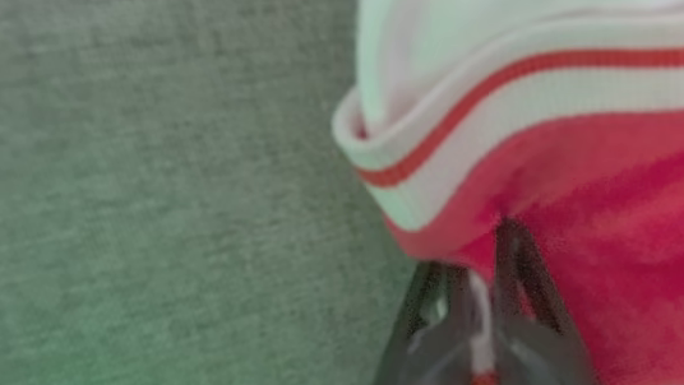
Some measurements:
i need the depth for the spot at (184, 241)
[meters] Close to 0.090 meters.
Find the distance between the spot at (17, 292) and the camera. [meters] Close to 0.091 meters.
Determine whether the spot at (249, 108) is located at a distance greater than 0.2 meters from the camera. no
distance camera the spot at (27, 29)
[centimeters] 8.3 centimeters or so.
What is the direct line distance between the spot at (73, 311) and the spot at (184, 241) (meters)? Close to 0.017 meters.
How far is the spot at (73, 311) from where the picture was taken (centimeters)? The spot at (73, 311) sits about 9.2 centimeters away.
